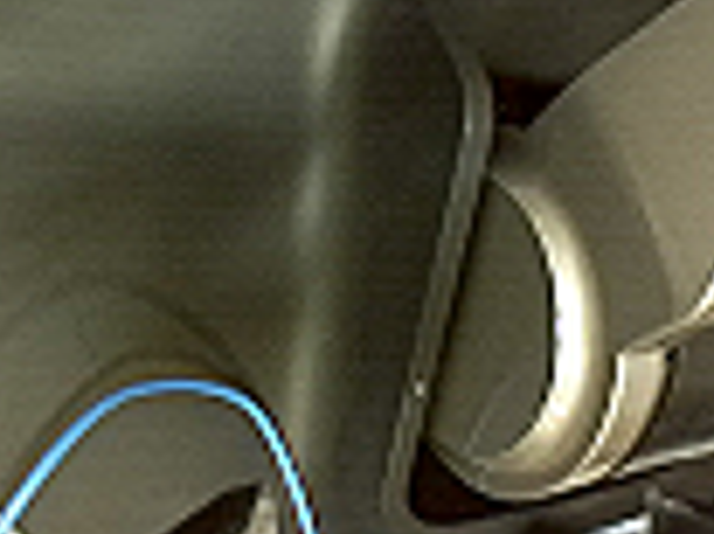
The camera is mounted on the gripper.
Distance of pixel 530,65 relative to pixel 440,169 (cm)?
approx 12.4 cm
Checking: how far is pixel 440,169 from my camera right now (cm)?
19.4 cm or so.
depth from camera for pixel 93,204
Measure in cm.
Looks like 18.1 cm.
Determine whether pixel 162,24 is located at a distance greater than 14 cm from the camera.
Yes.
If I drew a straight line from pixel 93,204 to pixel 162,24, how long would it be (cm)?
That's roughly 5.6 cm.
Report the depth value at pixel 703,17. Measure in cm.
Looks like 15.2 cm.
